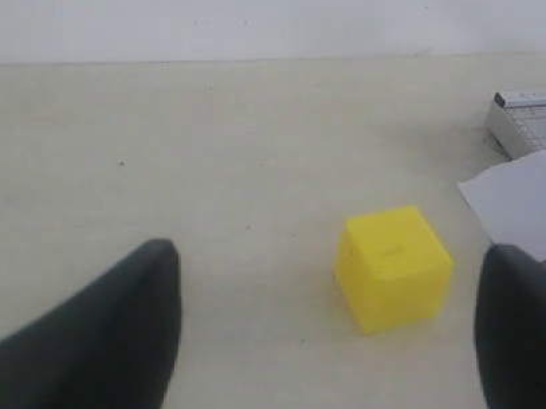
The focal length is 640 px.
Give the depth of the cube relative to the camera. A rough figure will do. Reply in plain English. The cube sits about 18 in away.
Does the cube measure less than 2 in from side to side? No.
